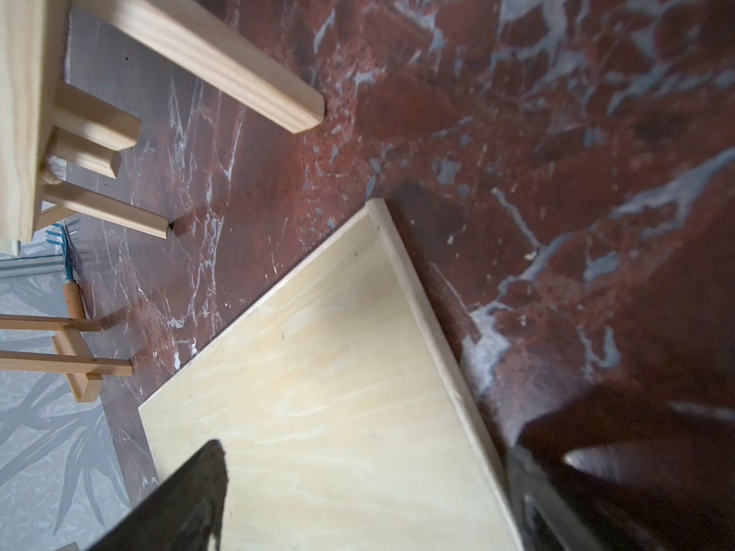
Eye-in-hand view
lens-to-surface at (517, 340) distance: 9.1 cm.
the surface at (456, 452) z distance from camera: 10.0 cm.
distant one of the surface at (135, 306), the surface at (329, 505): The surface at (135, 306).
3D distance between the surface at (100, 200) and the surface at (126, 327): 26.8 cm.
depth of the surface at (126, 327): 40.6 cm.
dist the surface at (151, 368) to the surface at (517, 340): 40.3 cm.
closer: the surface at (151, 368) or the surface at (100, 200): The surface at (100, 200).
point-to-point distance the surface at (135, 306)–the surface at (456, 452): 39.1 cm.
